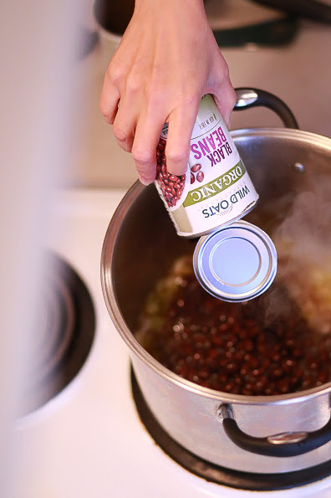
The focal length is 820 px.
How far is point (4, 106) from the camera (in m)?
0.869
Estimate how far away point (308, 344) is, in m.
0.874
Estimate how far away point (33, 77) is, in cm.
94.5
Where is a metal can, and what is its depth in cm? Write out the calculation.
Position in the image: (206, 178)
Edges: (204, 233), (209, 94)
Span in pixels = √((209 - 204)² + (233 - 94)²) = 139 px
Physical span ≈ 11.3 cm
Depth = focal length × physical span / span in pixels = 820 × 11.3 / 139 = 66.7 cm
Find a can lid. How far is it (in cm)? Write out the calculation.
Position in the image: (236, 262)
Edges: (194, 270), (276, 254)
Span in pixels = √((276 - 194)² + (270 - 254)²) = 84 px
Physical span ≈ 7.5 cm
Depth = focal length × physical span / span in pixels = 820 × 7.5 / 84 = 73.2 cm
